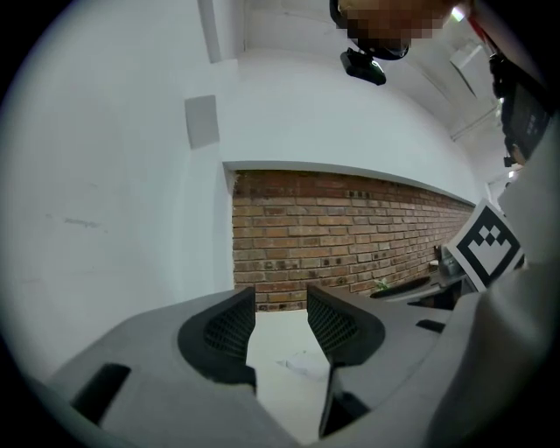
The estimated depth of point (305, 227) from the camera is 71.7 centimetres.
Looking through the camera, point (250, 131) is about 59.3 centimetres away.
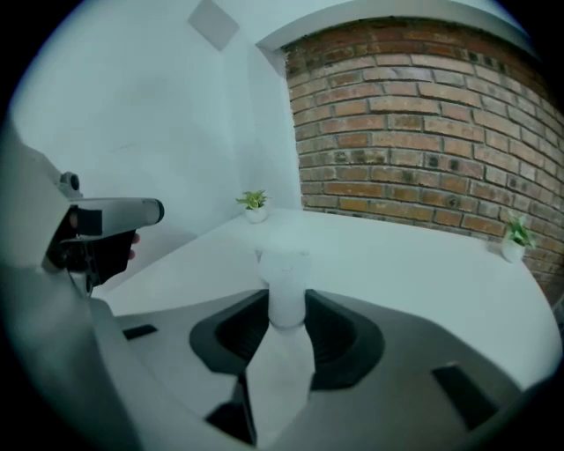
The estimated depth of point (298, 316) from the camera is 9.5 centimetres.
Looking through the camera, point (374, 212) is about 44.7 centimetres away.
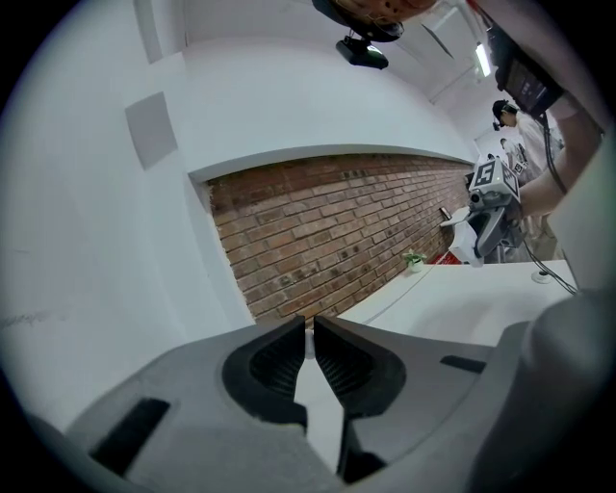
The estimated depth of point (405, 199) from the camera is 92.9 centimetres.
Looking through the camera, point (419, 170) is about 107.5 centimetres away.
